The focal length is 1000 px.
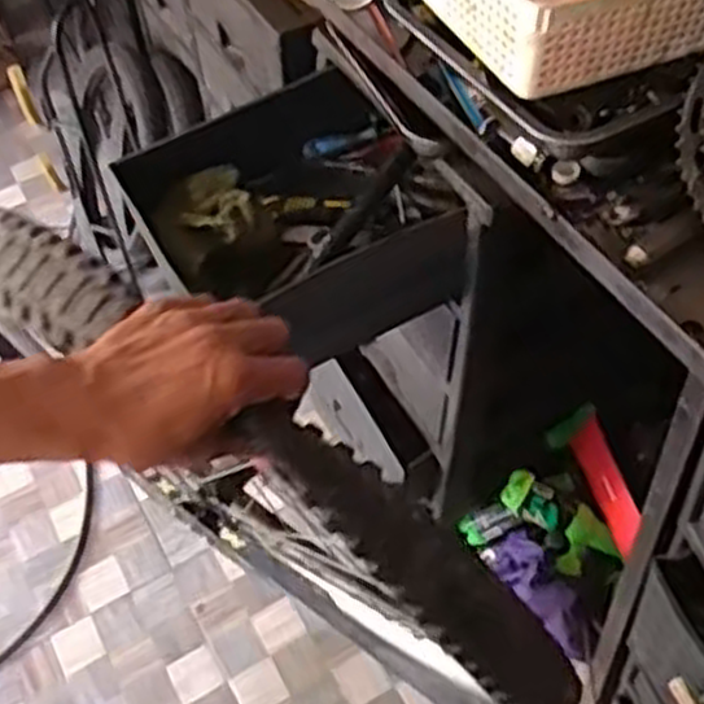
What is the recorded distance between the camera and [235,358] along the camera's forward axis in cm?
53.6

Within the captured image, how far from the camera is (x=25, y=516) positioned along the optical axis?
1.62 meters

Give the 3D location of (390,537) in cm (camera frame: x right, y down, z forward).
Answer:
(2.2, 10.6, 58.8)

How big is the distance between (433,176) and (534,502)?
47.9 cm

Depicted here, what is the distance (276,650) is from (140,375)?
1.04m

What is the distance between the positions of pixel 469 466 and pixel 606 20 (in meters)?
0.82

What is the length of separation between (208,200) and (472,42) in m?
0.47

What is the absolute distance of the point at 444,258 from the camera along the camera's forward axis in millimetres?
1014

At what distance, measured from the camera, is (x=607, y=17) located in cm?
65.7

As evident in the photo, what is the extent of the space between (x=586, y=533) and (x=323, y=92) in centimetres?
68.9

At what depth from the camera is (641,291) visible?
0.75m

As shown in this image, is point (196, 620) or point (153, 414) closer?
point (153, 414)

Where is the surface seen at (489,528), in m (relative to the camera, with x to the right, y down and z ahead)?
(0.196, 0.249, 1.458)

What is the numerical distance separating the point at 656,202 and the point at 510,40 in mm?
201

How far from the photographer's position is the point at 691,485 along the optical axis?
0.87 metres

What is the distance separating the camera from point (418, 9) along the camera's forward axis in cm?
83.8

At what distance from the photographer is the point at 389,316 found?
3.449 feet

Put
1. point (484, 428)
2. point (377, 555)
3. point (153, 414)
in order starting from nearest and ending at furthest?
point (153, 414) < point (377, 555) < point (484, 428)

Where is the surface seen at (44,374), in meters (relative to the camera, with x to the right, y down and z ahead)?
(-0.160, 0.011, 0.520)

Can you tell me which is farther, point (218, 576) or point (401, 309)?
point (218, 576)

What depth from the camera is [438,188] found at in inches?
45.96

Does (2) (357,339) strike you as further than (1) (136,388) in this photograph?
Yes

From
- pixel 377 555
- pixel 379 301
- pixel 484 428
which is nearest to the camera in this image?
pixel 377 555
